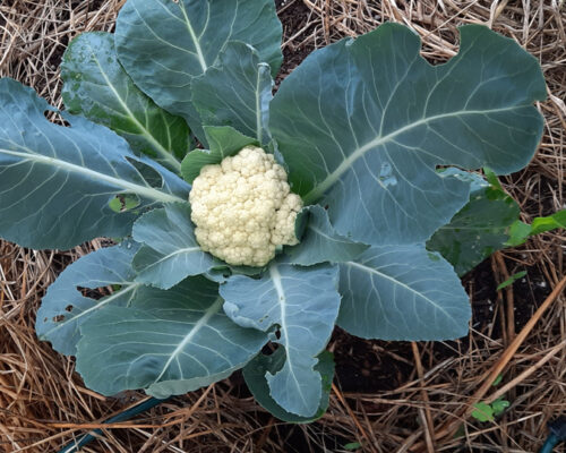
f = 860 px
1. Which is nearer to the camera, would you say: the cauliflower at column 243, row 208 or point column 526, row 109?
point column 526, row 109
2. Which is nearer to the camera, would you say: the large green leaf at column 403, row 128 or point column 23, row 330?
large green leaf at column 403, row 128
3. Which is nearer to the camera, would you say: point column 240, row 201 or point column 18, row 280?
point column 240, row 201
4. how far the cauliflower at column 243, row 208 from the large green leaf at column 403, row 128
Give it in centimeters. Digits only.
22.7
